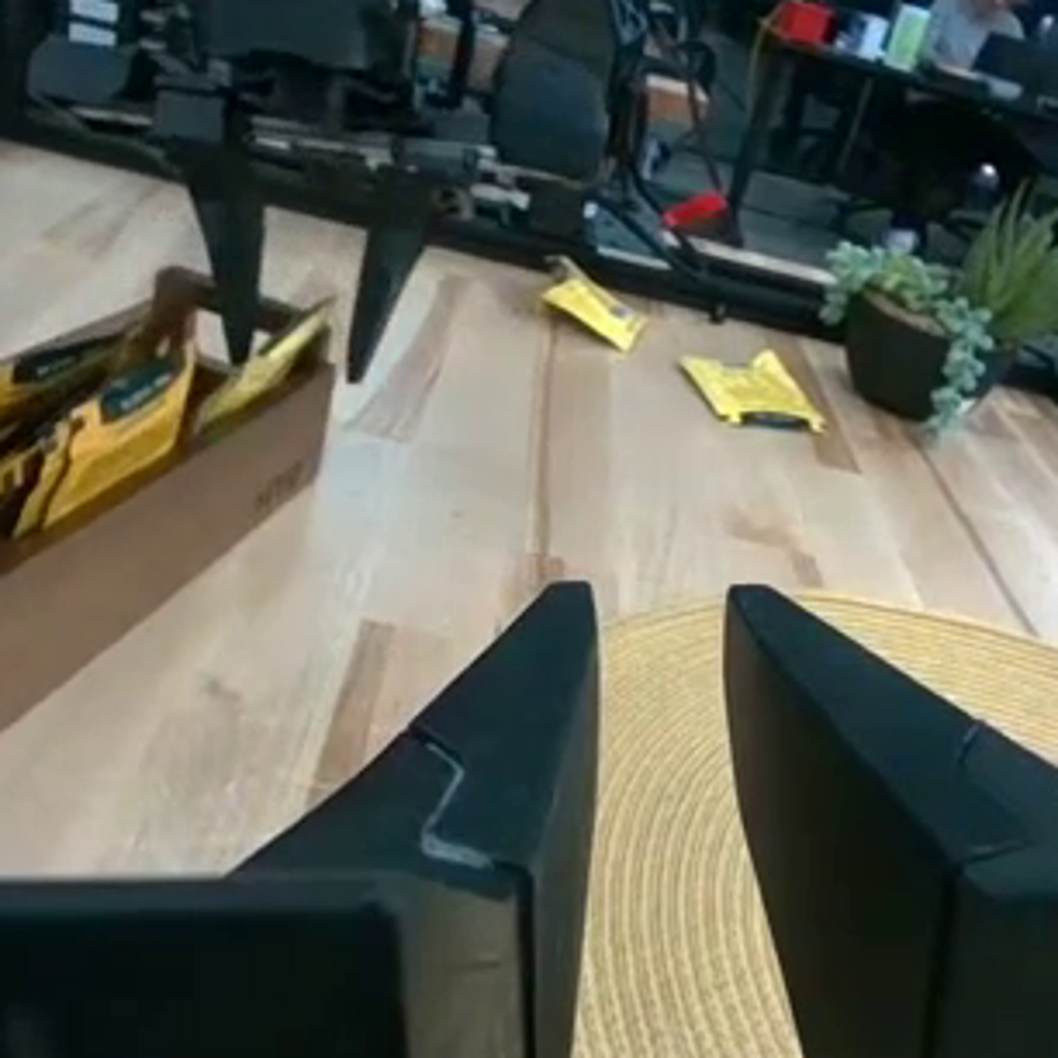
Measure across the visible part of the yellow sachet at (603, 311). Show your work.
Real span ≈ 6.0 cm
Edge pixels: (557, 282), (639, 334)
Apparent span = √((639 - 557)² + (334 - 282)²) = 97 px
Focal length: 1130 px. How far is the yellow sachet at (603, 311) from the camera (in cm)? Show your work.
Distance = focal length × real span / apparent span = 1130 × 6.0 / 97 = 69.9 cm
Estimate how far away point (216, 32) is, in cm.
31.9
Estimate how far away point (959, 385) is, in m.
0.62
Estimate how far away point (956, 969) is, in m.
0.06
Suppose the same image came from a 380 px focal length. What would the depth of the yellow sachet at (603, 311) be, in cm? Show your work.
Distance = focal length × real span / apparent span = 380 × 6.0 / 97 = 23.5 cm
